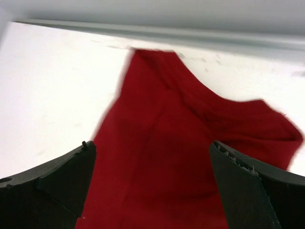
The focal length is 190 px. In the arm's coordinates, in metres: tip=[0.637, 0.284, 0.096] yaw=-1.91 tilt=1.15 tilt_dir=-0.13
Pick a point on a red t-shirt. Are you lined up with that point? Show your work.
Red t-shirt: at (181, 167)
Spot straight below the gripper: (183, 152)
Error right in the image ~ -0.003 m
Error up in the image ~ -0.018 m
Image right, in the arm's axes = (cos(yaw), sin(yaw)) = (cos(-1.91), sin(-1.91)) = (-0.333, -0.943)
Image up, in the arm's axes = (-sin(yaw), cos(yaw)) = (0.943, -0.333)
Move = error right * image right + error up * image up = -0.003 * (-0.333, -0.943) + (-0.018) * (0.943, -0.333) = (-0.016, 0.009) m
Target = tip + move = (0.637, 0.284) + (-0.016, 0.009) = (0.621, 0.293) m
Distance to move = sqrt((-0.016)**2 + 0.009**2) = 0.018 m
Lined up (within 0.02 m)? 0.018 < 0.02, so yes
